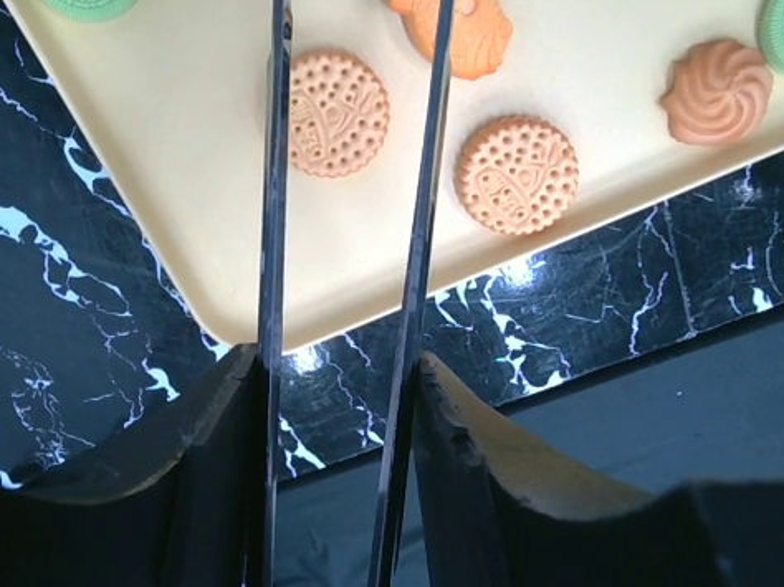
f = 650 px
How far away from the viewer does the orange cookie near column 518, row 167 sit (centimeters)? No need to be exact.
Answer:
26 cm
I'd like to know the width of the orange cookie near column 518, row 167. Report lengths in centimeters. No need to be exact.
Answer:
5 cm
